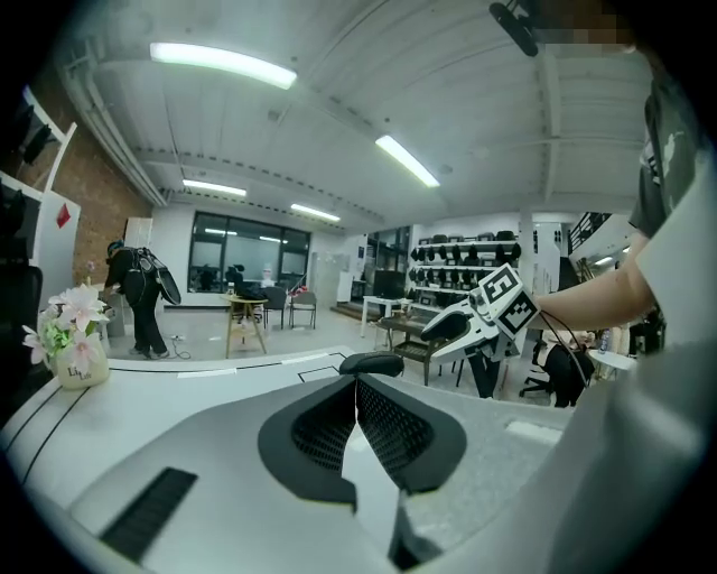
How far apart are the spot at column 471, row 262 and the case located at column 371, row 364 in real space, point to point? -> 2.97 m
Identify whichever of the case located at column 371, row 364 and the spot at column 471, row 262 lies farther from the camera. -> the spot at column 471, row 262
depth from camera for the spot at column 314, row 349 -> 2.37 m
